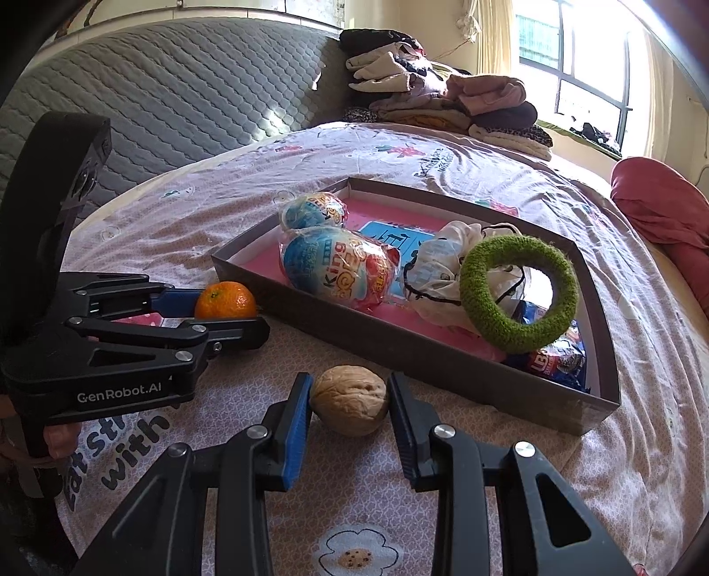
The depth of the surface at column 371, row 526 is 0.092 m.
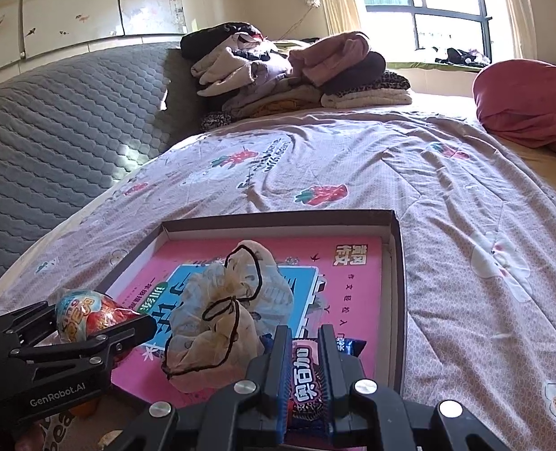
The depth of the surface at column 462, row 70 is 1.922 m.
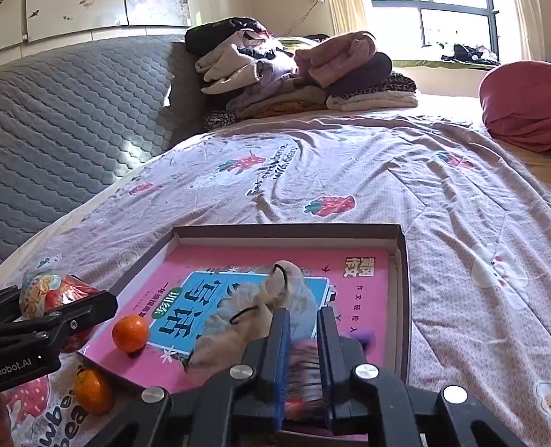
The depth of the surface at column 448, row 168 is 0.429 m.
